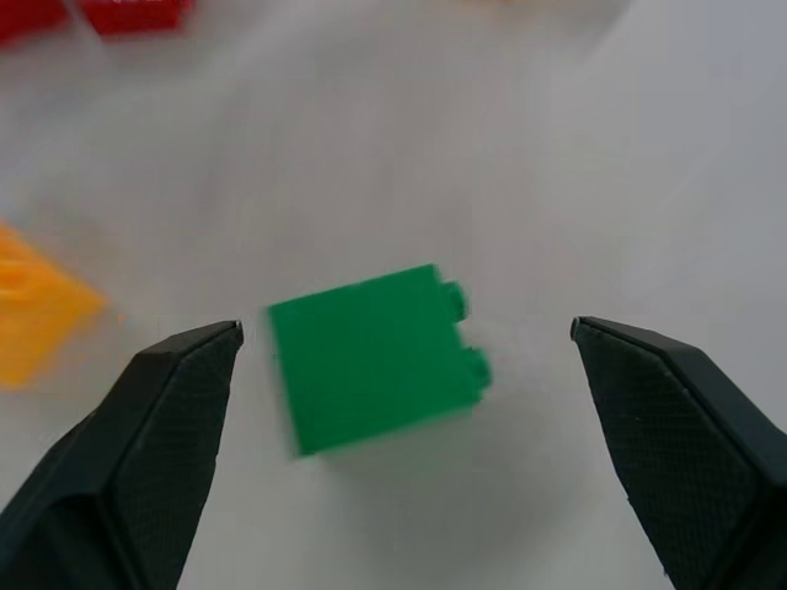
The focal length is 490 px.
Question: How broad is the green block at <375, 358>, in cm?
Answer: The green block at <375, 358> has a width of 3.8 cm.

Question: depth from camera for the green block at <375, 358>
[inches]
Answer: Seen from the camera, the green block at <375, 358> lies at a depth of 3.9 in.

